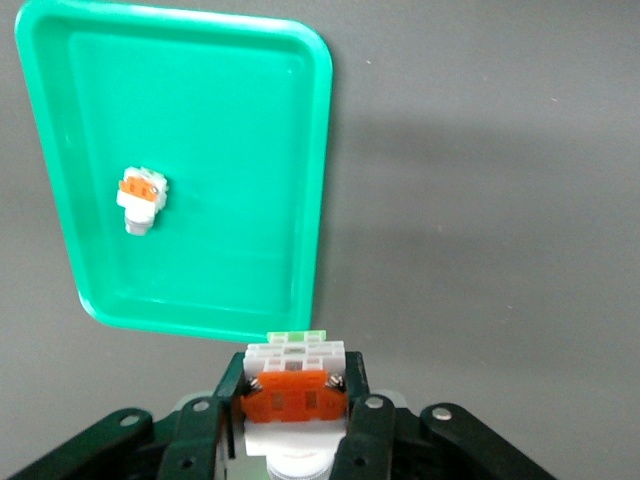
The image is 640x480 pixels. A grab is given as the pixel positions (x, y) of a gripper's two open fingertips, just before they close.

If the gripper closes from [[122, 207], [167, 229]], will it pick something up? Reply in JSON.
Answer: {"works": true}

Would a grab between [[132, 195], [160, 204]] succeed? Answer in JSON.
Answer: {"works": false, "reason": "too_narrow"}

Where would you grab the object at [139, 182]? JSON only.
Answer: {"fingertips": [[116, 186], [173, 213]]}

